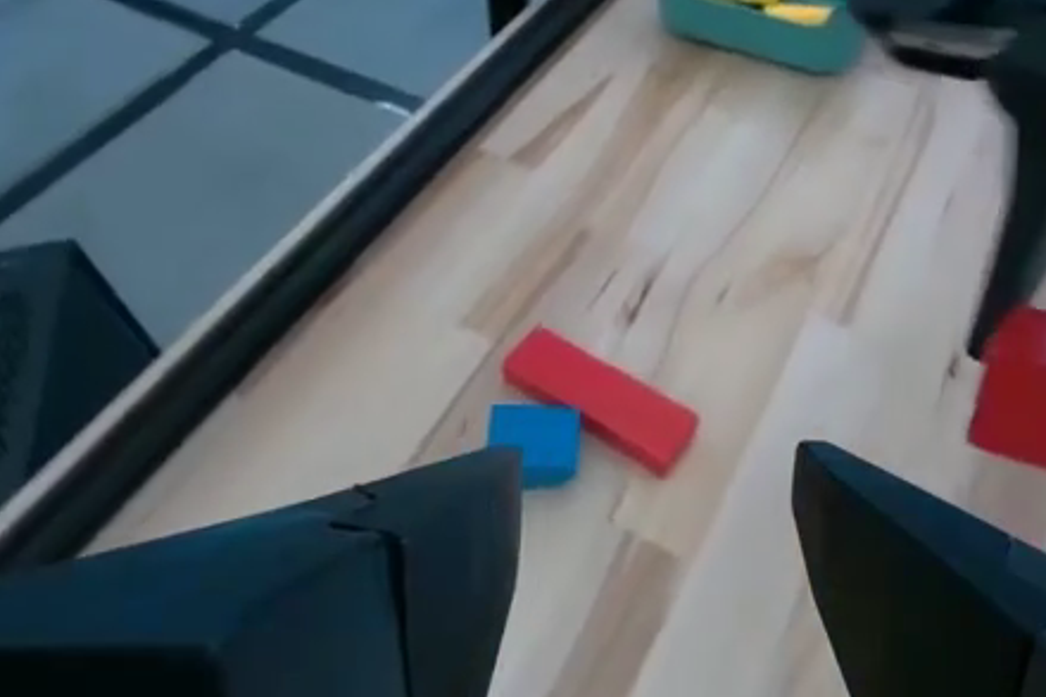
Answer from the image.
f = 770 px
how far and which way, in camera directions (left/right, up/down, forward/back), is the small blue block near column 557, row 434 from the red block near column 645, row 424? Left by 3.9 cm; down by 0.3 cm; back by 1.0 cm.
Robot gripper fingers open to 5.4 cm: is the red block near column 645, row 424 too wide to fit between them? No.
